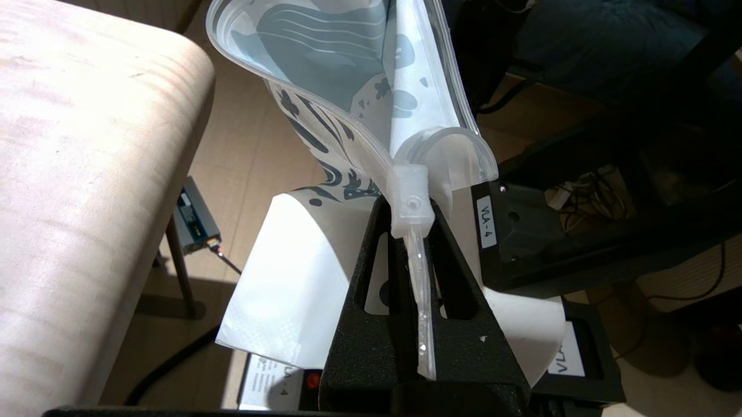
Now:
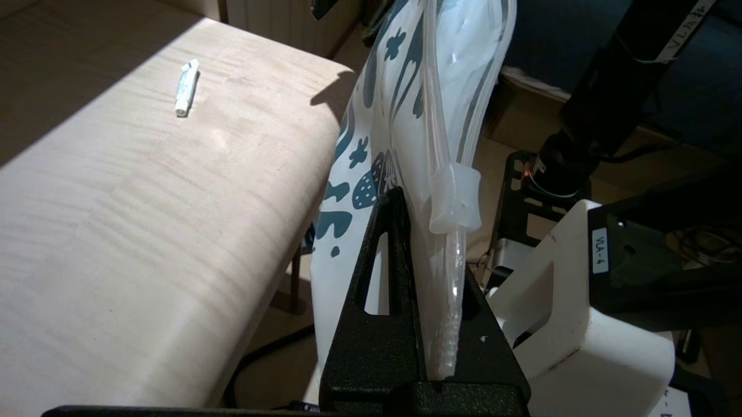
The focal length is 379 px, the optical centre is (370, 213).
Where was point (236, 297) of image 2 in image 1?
[46, 375]
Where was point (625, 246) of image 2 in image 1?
[510, 213]
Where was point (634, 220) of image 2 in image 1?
[515, 183]
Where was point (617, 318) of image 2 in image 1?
[510, 294]
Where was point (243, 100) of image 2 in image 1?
[23, 90]
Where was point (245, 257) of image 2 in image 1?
[52, 315]
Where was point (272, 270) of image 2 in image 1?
[105, 318]
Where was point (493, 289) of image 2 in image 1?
hidden
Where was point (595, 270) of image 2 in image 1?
[483, 244]
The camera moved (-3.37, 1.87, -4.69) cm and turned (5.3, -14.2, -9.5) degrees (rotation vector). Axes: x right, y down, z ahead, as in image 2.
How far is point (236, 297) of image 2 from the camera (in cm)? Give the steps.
In image 1: (46, 375)
Lens distortion: small
Corrected for the turn = (46, 375) rotated by (-5.3, 14.2, 9.5) degrees = (154, 345)
Disparity in x = 154 - 236 = -82 px
Pixels from centre = 154 - 370 = -216 px
Depth = (focal length * move right - pixels from centre * move ahead) / disparity = (379 * (-3.37) - (-216) * (-4.69)) / (-82) = (-1277.23 - 1013.04) / (-82) = -2290.27 / (-82) = 27.9 cm
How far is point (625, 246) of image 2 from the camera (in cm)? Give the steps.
In image 1: (510, 213)
Lens distortion: small
Corrected for the turn = (510, 213) rotated by (-5.3, 14.2, 9.5) degrees = (626, 286)
Disparity in y = 286 - 246 = 40 px
Pixels from centre = 286 - 213 = 73 px
Depth = (focal length * move down - pixels from centre * move ahead) / disparity = (379 * 1.87 - 73 * (-4.69)) / 40 = (708.73 - (-342.37)) / 40 = 1051.1 / 40 = 26.3 cm
